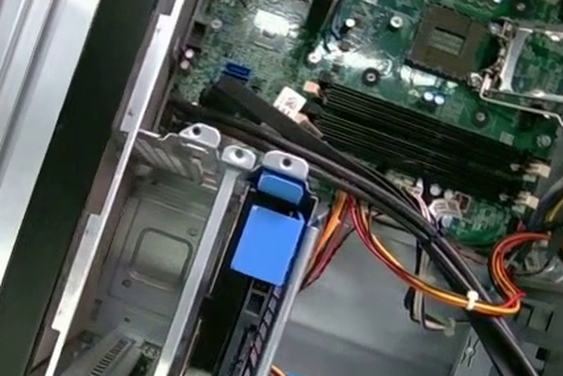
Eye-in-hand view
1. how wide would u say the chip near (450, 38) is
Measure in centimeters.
about 4.2 cm
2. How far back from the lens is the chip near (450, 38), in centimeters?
about 33.1 cm
